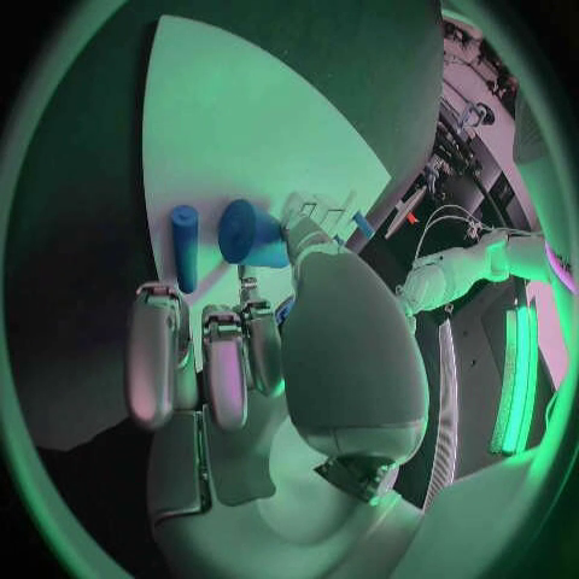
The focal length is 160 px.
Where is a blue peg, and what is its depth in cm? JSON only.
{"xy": [182, 245], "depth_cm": 7.4}
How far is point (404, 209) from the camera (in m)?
1.302
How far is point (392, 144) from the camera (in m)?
0.176
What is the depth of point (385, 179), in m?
0.253
